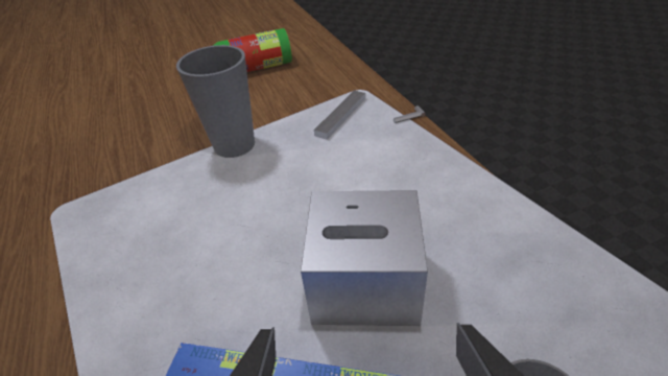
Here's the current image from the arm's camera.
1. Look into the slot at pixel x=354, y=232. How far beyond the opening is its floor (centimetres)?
Approximately 1.3 centimeters.
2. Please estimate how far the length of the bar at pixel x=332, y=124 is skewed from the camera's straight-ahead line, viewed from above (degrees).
Approximately 33 degrees.
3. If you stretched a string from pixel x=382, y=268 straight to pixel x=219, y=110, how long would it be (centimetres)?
Approximately 26.2 centimeters.
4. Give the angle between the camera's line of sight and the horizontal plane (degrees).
Approximately 42 degrees.
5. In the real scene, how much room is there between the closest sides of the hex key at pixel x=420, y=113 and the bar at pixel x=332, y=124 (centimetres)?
Approximately 5.5 centimeters.
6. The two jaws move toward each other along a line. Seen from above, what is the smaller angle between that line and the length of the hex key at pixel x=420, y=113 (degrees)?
Approximately 19 degrees.
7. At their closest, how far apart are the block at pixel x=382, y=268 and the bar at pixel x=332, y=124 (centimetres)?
Approximately 16.4 centimeters.
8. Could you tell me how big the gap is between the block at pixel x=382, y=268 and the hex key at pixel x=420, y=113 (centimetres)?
Approximately 19.3 centimeters.
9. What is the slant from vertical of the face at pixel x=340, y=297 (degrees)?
Approximately 0 degrees.
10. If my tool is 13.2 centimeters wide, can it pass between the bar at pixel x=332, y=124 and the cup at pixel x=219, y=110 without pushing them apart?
No.
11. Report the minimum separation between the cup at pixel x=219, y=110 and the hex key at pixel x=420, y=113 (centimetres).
Approximately 17.0 centimeters.
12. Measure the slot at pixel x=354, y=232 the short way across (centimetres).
Approximately 1.4 centimeters.
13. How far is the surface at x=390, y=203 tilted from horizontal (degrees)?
Approximately 0 degrees.
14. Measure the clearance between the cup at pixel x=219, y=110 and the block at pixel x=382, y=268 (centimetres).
Approximately 16.3 centimeters.
